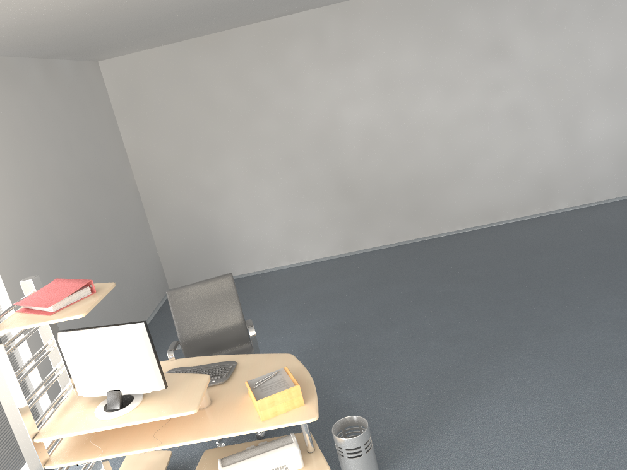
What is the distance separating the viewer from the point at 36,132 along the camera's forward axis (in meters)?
4.97

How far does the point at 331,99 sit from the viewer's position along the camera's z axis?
6.69 meters

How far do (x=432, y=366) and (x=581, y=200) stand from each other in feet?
12.8

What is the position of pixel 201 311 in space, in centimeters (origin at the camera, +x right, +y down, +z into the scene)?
(-80, 55, 400)

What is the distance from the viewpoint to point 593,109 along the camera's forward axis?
21.8ft

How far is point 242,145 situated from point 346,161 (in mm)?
1296

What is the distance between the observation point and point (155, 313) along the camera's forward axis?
22.0 feet

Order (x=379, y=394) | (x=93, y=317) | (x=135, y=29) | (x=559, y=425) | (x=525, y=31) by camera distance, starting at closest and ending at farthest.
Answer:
1. (x=559, y=425)
2. (x=379, y=394)
3. (x=135, y=29)
4. (x=93, y=317)
5. (x=525, y=31)

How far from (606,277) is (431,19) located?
3423mm

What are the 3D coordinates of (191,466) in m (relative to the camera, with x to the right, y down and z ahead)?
(-0.81, 1.54, 3.72)

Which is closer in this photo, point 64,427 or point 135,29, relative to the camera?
point 64,427

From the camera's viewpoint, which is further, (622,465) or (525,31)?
(525,31)

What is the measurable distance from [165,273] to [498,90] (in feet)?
15.6

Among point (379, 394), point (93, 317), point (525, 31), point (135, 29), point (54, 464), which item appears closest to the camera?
point (54, 464)

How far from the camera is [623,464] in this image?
9.59ft

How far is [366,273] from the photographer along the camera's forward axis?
644cm

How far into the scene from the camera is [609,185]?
6.89 m

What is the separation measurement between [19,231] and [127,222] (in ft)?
6.91

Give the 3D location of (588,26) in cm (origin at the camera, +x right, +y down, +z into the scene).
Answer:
(314, -238, 640)

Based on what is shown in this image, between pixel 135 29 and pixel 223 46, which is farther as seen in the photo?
pixel 223 46

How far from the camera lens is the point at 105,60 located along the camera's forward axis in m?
6.63

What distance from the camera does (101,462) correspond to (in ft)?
10.9

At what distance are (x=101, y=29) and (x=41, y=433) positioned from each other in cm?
319
